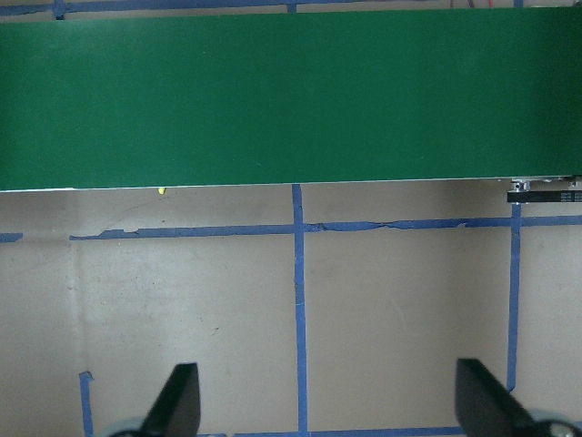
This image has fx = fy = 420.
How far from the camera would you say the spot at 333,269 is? 18.5 in
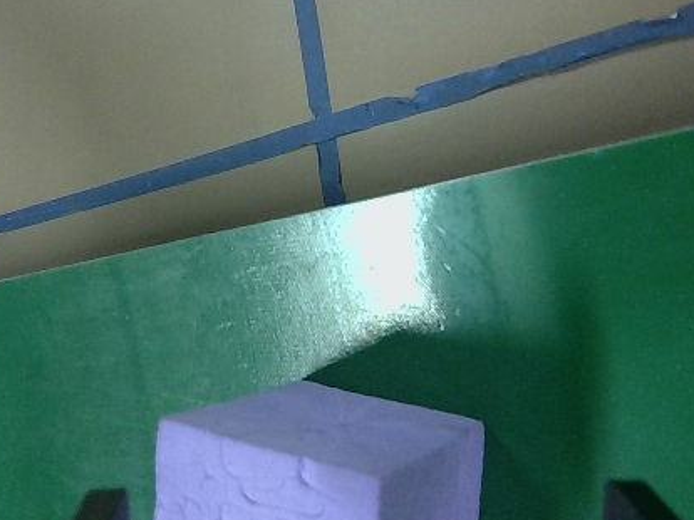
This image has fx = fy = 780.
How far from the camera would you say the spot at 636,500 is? 5.5 in
